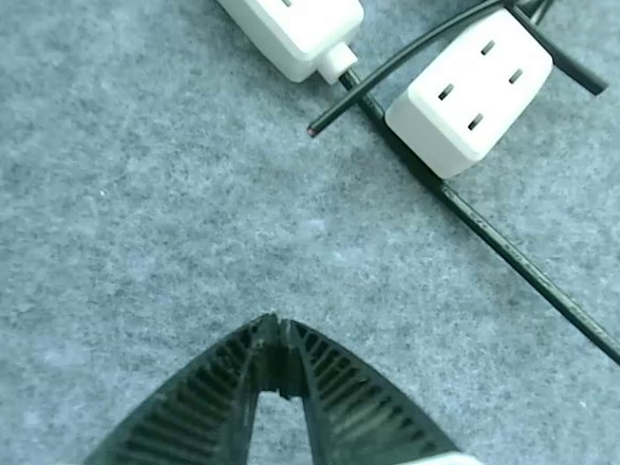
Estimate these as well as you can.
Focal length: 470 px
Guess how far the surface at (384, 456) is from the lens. 7.6 centimeters
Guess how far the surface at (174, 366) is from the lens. 13.6 centimeters
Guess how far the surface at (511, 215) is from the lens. 15.5 centimeters
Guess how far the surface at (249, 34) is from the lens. 14.8 centimeters
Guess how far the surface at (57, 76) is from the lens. 14.4 centimeters
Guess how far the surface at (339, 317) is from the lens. 14.3 centimeters
